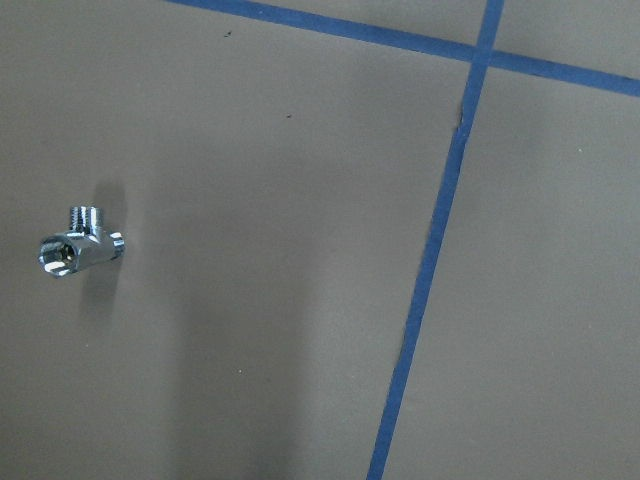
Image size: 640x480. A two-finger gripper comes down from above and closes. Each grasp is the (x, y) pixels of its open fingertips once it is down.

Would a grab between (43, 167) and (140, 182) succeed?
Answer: No

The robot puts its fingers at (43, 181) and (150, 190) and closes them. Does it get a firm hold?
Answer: No

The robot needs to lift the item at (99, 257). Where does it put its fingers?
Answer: [[82, 281], [91, 197]]

